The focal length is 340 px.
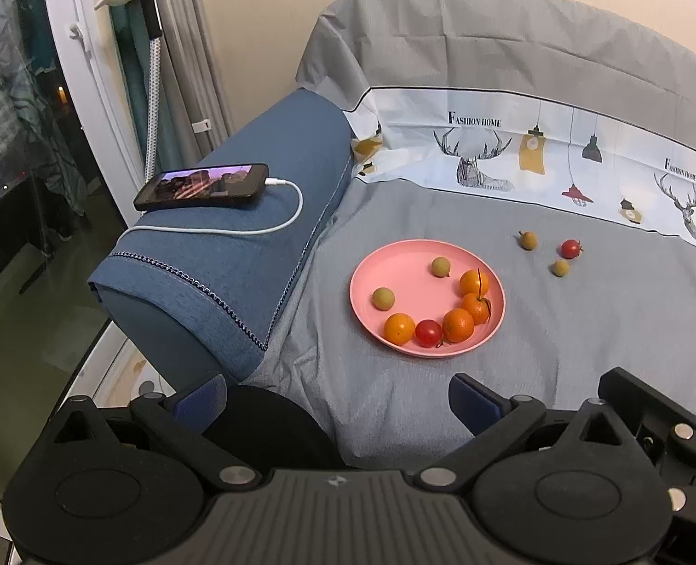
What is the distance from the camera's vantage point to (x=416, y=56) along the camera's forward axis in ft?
2.040

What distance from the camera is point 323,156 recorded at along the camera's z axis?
0.540 meters

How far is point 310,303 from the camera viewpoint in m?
0.425

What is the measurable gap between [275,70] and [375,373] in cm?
95.7

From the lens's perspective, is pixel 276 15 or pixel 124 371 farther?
pixel 124 371

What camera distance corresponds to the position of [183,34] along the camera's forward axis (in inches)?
27.40

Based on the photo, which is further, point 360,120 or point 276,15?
point 276,15

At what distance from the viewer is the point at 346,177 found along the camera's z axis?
669mm

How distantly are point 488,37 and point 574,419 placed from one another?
0.780m

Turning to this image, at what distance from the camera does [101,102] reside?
736 millimetres

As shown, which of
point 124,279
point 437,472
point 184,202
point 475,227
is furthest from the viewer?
point 475,227

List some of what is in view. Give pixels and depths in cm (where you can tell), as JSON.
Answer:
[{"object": "glass door", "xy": [22, 146]}, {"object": "pink plate", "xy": [409, 262], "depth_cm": 48.8}, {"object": "blue sofa armrest", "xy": [238, 257], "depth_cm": 33.0}, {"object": "phone", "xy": [201, 186], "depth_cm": 36.2}, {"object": "backrest", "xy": [509, 138], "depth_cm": 65.8}, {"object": "red cherry tomato", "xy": [428, 333], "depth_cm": 37.8}]

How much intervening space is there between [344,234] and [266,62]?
744mm

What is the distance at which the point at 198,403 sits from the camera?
0.109 m

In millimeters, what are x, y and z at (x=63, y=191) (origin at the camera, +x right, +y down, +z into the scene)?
(-1562, -524, 1348)

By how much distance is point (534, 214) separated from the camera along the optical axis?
0.569m

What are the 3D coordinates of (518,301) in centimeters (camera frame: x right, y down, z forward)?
(23.5, 2.5, 42.9)

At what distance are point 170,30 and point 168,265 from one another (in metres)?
0.676
